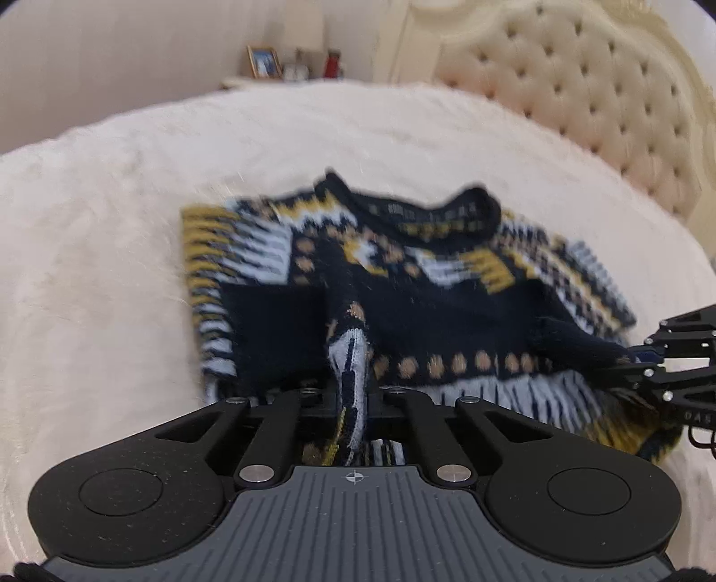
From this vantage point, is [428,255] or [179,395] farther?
[428,255]

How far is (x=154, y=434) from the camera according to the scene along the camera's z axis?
0.069 metres

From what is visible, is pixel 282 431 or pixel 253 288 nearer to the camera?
pixel 282 431

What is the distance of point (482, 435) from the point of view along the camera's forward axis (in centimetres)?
7.3

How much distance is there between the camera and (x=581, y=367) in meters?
0.178

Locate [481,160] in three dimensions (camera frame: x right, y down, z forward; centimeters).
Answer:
(22.3, -24.4, 51.9)

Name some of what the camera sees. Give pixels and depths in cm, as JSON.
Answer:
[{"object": "cream bedspread", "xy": [112, 250], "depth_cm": 17.5}, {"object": "tufted headboard", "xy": [581, 112], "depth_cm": 81.7}]

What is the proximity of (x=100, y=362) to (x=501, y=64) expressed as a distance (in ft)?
4.226

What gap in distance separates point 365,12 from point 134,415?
5.146 feet

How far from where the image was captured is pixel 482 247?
0.929 ft

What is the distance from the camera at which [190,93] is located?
95.1 cm

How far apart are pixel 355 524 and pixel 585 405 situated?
0.192 m

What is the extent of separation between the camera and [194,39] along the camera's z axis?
78.4cm

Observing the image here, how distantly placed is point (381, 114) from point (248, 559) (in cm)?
64.7

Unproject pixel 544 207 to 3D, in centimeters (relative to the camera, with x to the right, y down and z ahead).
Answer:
(30.8, -15.0, 46.3)

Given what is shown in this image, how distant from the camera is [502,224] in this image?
0.314 m

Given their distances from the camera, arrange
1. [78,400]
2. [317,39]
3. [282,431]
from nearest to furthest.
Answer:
[282,431] < [78,400] < [317,39]

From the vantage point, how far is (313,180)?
0.987 ft
